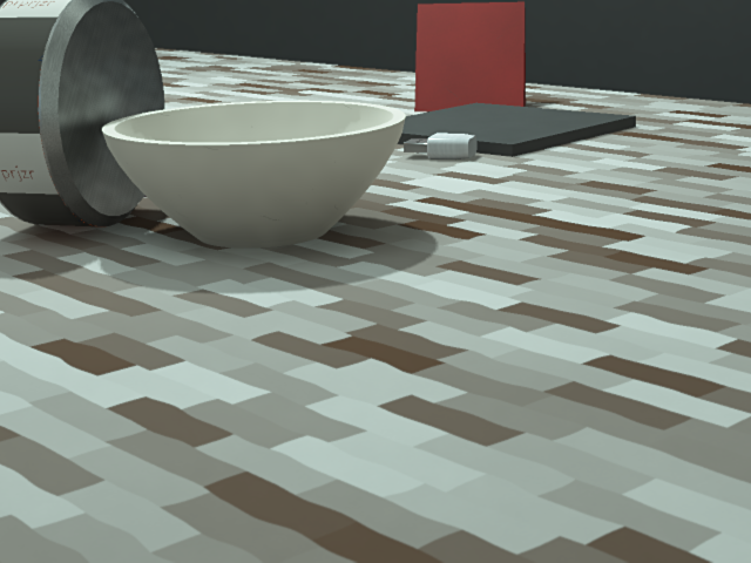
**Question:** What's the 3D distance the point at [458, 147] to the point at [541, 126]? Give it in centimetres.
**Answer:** 7.3

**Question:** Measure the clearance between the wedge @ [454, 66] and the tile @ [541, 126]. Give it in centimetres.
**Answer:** 0.8

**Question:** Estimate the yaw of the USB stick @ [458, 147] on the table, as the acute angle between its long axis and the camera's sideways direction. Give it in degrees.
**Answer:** 19

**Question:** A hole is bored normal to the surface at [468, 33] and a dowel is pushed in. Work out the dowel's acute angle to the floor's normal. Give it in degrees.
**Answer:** 62

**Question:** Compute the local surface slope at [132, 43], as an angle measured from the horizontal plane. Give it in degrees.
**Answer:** 90

